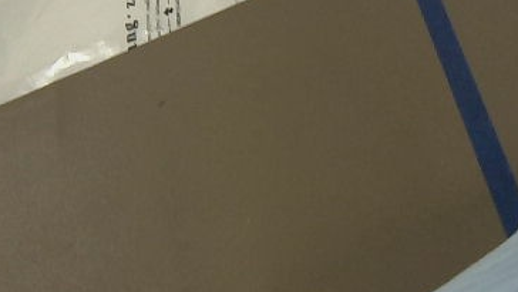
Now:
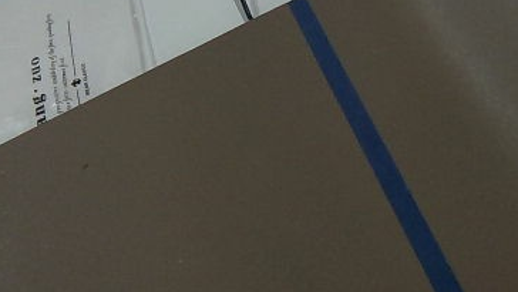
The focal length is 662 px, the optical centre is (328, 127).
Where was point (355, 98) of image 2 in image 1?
[458, 54]
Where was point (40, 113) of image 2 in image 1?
[131, 40]
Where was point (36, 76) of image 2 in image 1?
[130, 1]
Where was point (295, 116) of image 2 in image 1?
[387, 68]
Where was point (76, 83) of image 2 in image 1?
[168, 11]
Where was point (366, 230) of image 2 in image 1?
[455, 208]
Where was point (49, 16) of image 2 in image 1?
out of view
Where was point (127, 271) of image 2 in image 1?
[192, 220]
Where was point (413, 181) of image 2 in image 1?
[517, 158]
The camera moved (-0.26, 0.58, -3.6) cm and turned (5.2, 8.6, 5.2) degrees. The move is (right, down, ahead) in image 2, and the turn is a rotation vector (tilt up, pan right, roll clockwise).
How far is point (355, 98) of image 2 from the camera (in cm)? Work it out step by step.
Match in image 1: (458, 54)
Lens distortion: small
Without the rotation = (458, 54) rotated by (-5.2, -8.6, -5.2) degrees = (352, 108)
Parallax in y = 108 - 98 = 10 px
Pixels from centre = 108 - 127 = -19 px
Depth = (focal length * move down - pixels from centre * move ahead) / parallax = (662 * 0.58 - (-19) * (-3.6)) / 10 = (383.96 - 68.4) / 10 = 315.56 / 10 = 31.6 cm
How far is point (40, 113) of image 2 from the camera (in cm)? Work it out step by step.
Match in image 1: (131, 40)
Lens distortion: small
Without the rotation = (131, 40) rotated by (-5.2, -8.6, -5.2) degrees = (14, 121)
Parallax in x = 14 - 40 = -26 px
Pixels from centre = 14 - 328 = -314 px
Depth = (focal length * move right - pixels from centre * move ahead) / parallax = (662 * (-0.26) - (-314) * (-3.6)) / (-26) = (-172.12 - 1130.4) / (-26) = -1302.52 / (-26) = 50.1 cm
